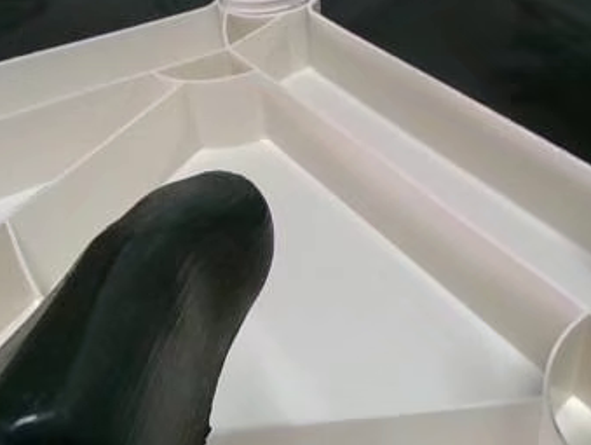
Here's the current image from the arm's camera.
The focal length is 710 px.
Operator: Compute the depth of the surface at <255, 21> in camera coordinates. A rough figure will do. Reply in plain English.
Robot: Depth: 32 cm.
Operator: How far off is the surface at <511, 212> from whoever took this picture? A rough figure will do. Reply in plain English.
Robot: Roughly 23 cm from the viewpoint.
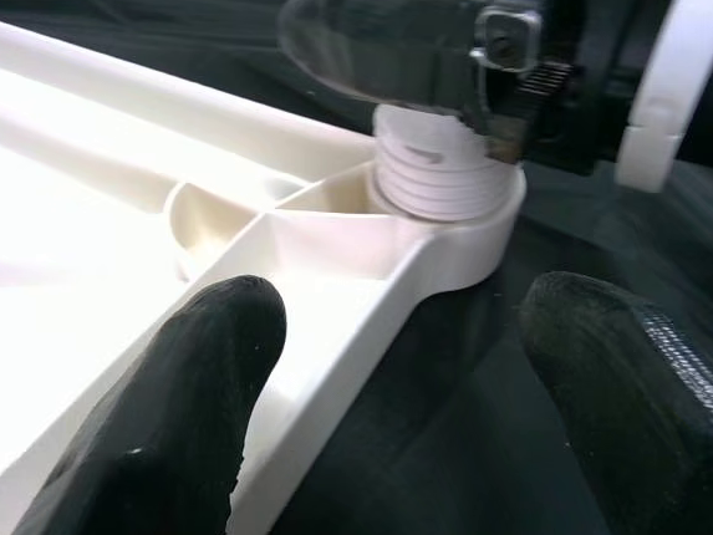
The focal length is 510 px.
Operator: Compute the depth of the surface at <570, 91> in camera coordinates. A rough figure will do. Reply in plain English.
Robot: Depth: 11 cm.
Operator: How far off is the surface at <645, 381> from whoever took this picture? A rough figure will do. Reply in plain English.
Robot: Roughly 6 cm from the viewpoint.
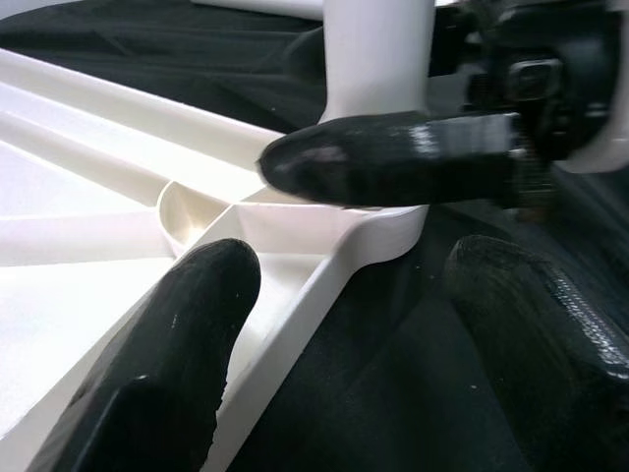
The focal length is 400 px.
Operator: Compute the depth of the surface at <105, 131> in camera coordinates. A rough figure will do. Reply in plain English.
Robot: Depth: 21 cm.
Operator: How far off is the surface at <215, 188> from whoever took this picture? A rough figure will do. Reply in plain English.
Robot: Roughly 18 cm from the viewpoint.
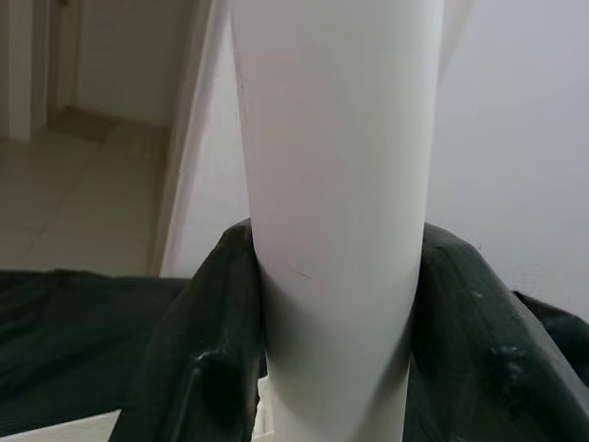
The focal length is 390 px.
Operator: Compute the depth of the surface at <206, 184> in camera coordinates. A rough figure will do. Reply in plain English.
Robot: Depth: 44 cm.
Operator: How far off is the surface at <332, 372> from whoever took this picture? A rough figure will do. Reply in plain English.
Robot: Roughly 7 cm from the viewpoint.
